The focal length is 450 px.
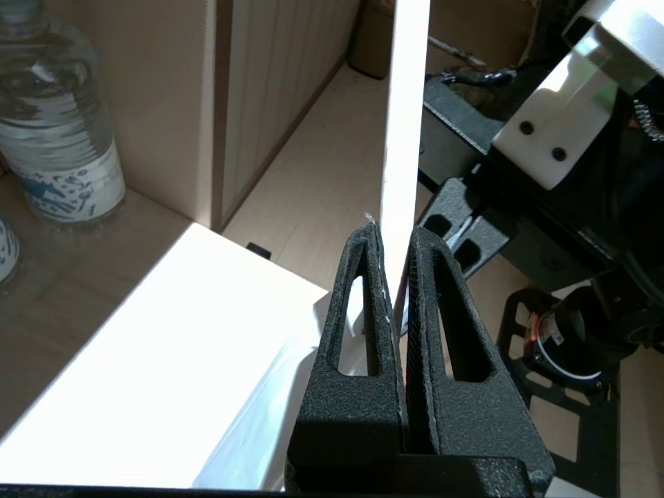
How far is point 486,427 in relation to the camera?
0.238 ft

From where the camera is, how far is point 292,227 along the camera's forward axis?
1444 millimetres

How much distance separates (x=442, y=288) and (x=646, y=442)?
1.535 meters

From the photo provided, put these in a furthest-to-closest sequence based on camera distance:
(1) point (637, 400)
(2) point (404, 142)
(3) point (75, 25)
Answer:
1. (1) point (637, 400)
2. (3) point (75, 25)
3. (2) point (404, 142)

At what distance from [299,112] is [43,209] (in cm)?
138.0

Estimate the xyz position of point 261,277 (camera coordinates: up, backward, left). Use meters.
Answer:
(-0.025, -0.387, 0.060)

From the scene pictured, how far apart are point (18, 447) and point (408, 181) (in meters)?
0.301

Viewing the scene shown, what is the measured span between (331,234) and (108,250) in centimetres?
109.4

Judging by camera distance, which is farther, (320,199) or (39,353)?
(320,199)

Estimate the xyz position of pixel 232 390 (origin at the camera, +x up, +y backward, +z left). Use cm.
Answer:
(-10.3, -32.8, 7.2)

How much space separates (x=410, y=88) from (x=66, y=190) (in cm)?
28.8

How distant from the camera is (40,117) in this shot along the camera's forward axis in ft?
0.898

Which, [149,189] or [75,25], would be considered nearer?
[75,25]

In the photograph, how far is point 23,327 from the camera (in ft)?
1.055

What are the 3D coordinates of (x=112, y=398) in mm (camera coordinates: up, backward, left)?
(-101, -308, 148)

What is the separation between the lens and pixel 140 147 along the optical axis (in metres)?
0.355

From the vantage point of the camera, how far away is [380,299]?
100 millimetres

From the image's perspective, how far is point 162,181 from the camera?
14.87 inches

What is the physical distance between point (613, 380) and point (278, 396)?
1.355 feet

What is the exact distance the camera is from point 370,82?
1945 mm

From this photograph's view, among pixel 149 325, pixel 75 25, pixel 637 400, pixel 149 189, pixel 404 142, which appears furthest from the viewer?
pixel 637 400

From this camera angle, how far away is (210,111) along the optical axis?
0.965ft
